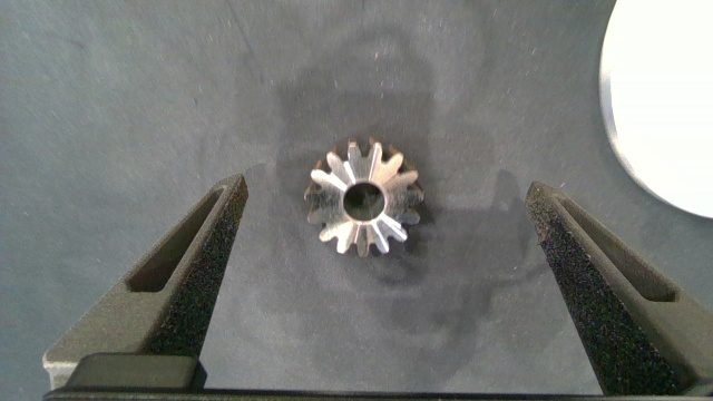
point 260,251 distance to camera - 16.3 cm
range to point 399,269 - 16.8 cm
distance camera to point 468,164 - 15.5 cm
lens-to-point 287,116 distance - 14.6 cm
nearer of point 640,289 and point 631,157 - point 640,289
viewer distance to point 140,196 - 15.3 cm
